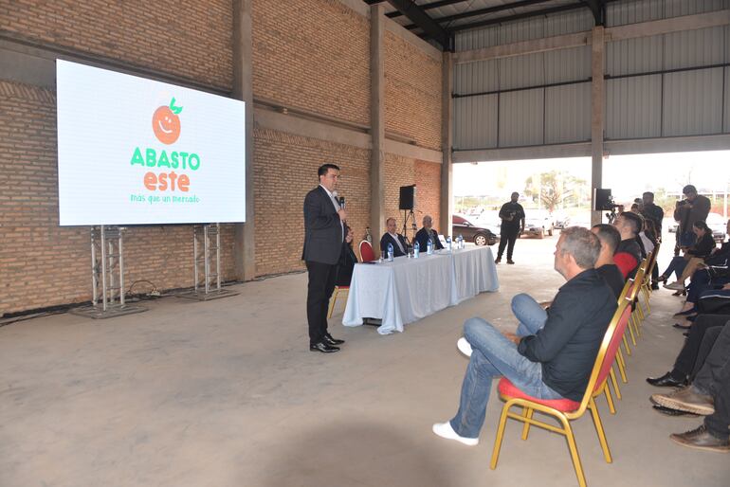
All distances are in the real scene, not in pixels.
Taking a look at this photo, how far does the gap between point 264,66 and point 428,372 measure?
6.86 metres

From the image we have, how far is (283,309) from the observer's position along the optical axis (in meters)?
6.11

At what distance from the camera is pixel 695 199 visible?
310 inches

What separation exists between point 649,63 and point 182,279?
12.3 metres

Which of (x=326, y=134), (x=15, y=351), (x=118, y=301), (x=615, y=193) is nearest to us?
(x=15, y=351)

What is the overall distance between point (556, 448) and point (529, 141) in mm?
12916

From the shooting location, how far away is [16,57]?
5.41m

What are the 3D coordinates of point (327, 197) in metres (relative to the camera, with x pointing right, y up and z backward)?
(-0.32, 0.39, -4.13)

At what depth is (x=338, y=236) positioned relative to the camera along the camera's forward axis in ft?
13.6

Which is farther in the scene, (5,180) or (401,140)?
(401,140)

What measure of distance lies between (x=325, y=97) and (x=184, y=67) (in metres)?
3.54

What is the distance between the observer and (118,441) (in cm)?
260

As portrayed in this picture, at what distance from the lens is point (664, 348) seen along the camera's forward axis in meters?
4.41

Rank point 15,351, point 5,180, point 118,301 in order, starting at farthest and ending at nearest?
point 118,301 > point 5,180 > point 15,351

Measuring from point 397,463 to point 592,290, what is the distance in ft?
4.00

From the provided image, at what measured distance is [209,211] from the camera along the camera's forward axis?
6.82m

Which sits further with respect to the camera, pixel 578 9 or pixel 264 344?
pixel 578 9

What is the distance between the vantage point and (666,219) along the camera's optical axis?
102ft

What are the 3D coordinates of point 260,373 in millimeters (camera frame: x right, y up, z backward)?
(-789, -982, -3699)

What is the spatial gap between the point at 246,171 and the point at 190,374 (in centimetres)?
514

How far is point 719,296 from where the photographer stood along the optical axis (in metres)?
3.80

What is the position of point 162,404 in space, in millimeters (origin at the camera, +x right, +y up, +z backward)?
(-1283, -1018, -3111)

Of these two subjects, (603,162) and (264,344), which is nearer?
(264,344)
